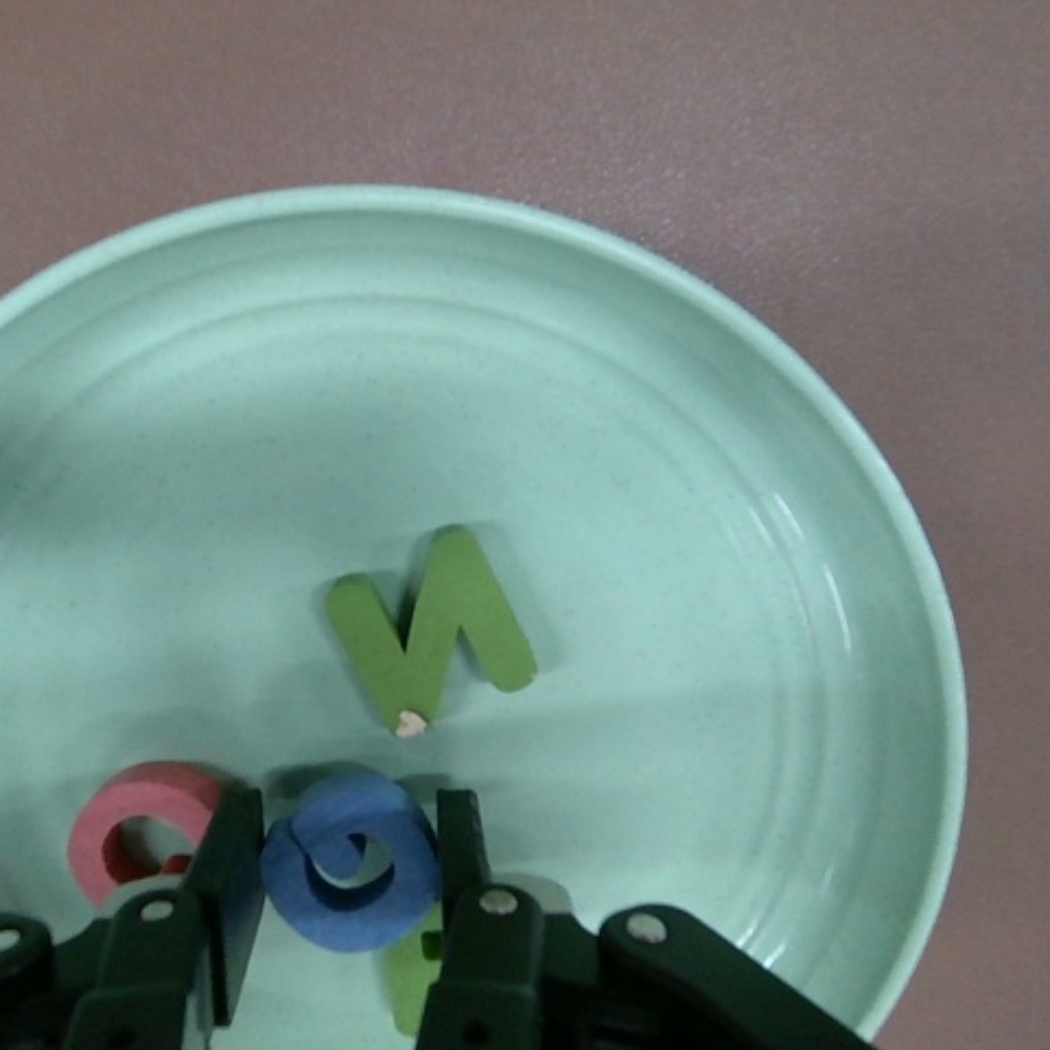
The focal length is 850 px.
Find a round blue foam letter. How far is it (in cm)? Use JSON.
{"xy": [346, 858], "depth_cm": 14.9}
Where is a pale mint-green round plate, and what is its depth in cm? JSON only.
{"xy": [136, 484], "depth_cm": 15.0}
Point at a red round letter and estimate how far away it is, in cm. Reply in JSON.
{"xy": [149, 827], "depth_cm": 16.3}
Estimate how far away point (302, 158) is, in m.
0.144
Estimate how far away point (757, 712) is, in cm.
15.9
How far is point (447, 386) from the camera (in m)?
0.147
